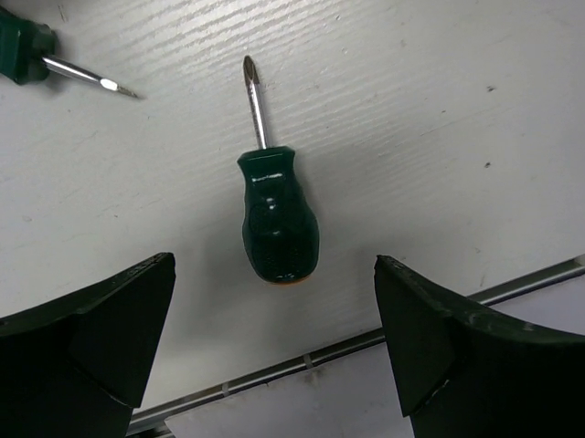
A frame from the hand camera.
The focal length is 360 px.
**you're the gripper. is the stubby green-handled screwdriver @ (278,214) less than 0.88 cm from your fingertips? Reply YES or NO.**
NO

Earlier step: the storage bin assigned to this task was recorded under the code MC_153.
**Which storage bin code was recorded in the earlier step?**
The recorded storage bin code was MC_153.

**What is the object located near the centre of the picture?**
It is a short screwdriver with a dark green handle.

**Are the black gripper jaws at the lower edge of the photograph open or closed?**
Open

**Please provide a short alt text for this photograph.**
Two green-handled screwdrivers lie on a scuffed white surface below a black gripper.

